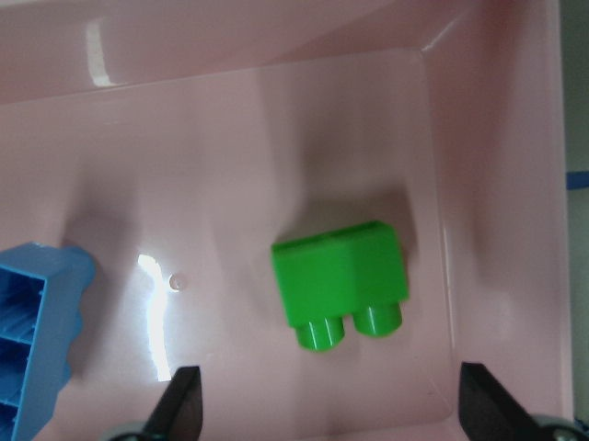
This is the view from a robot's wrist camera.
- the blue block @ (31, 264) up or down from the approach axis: up
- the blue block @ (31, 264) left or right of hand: left
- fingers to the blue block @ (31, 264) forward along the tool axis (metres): 0.04
